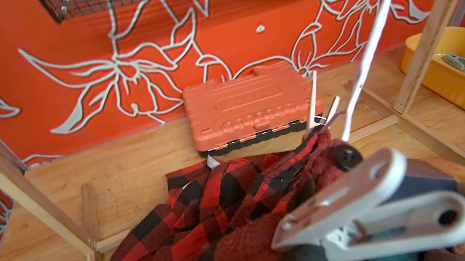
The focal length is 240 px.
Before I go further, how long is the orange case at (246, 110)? ~25.8 cm
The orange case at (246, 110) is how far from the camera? ~48.5 cm
